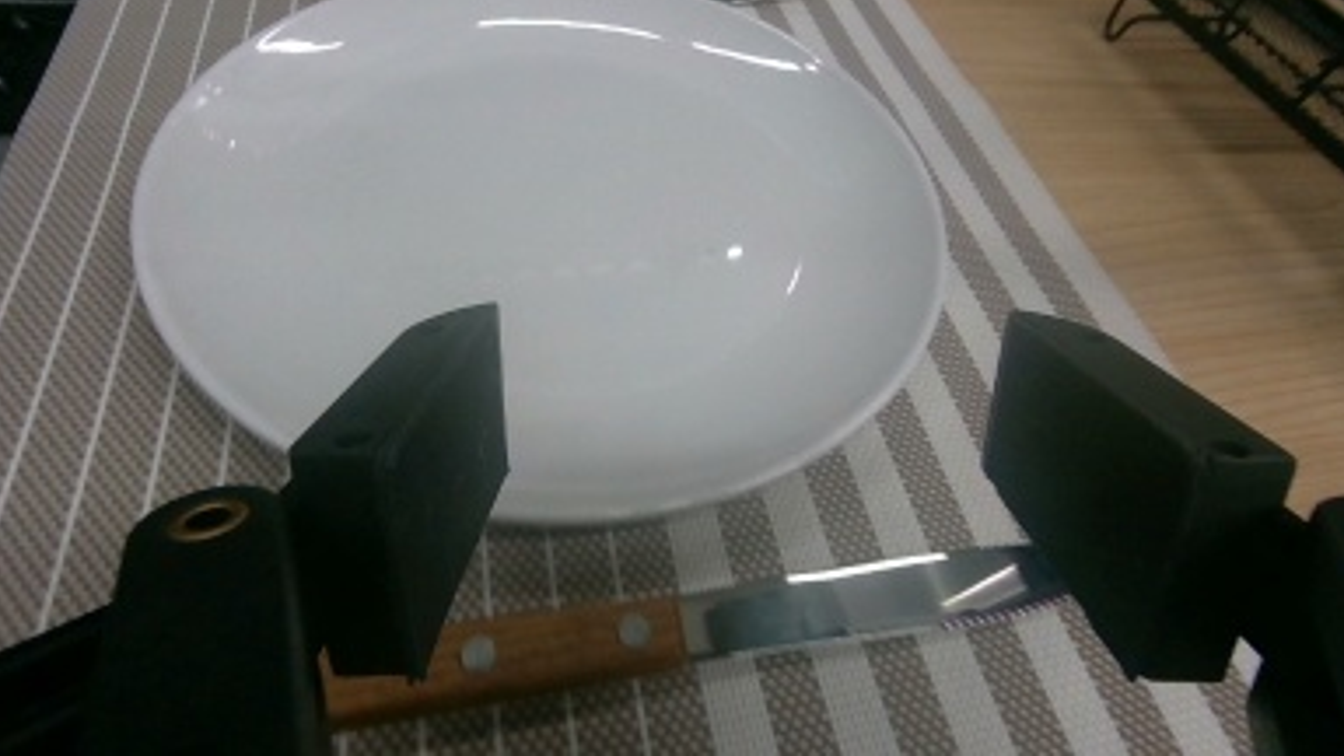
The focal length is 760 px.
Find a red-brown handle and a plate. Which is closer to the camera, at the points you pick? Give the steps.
Red-brown handle: at (523, 656), depth ≈ 13.0 cm
Plate: at (547, 141), depth ≈ 22.8 cm
Compare the depths: 13.0 < 22.8
Closer to the camera: red-brown handle
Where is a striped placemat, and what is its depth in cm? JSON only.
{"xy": [82, 432], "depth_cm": 15.5}
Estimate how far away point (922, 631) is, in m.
0.152
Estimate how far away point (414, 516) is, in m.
0.073
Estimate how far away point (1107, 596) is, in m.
0.079
